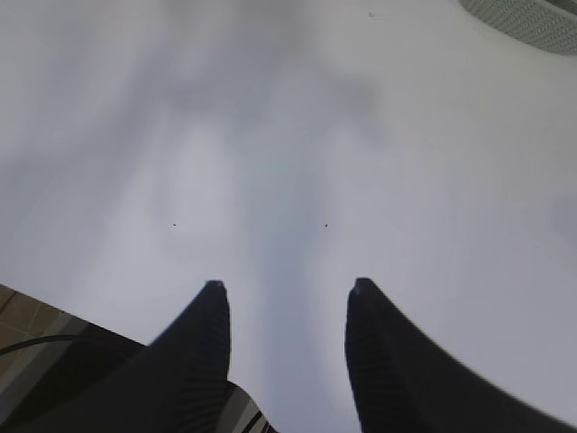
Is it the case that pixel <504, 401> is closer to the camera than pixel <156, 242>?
yes

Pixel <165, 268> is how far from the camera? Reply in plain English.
Pixel <165, 268> lies at roughly 38.0 centimetres from the camera.

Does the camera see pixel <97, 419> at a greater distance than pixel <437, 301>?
no

